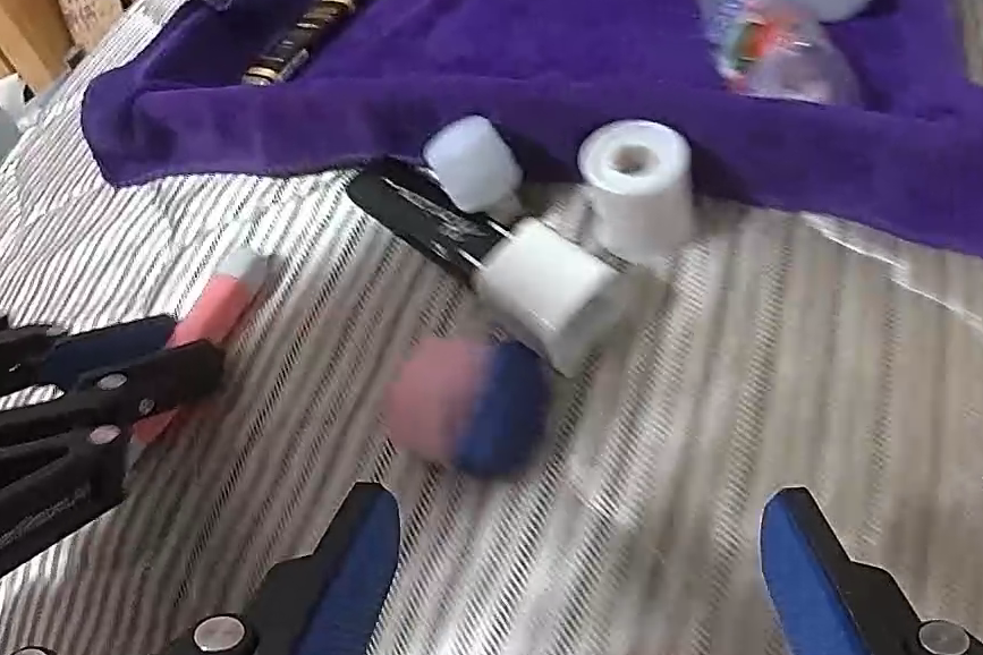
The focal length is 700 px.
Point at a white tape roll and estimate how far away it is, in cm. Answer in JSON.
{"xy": [636, 163], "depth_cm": 19.6}
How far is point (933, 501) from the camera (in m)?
0.15
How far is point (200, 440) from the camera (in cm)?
19.9
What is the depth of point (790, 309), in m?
0.19
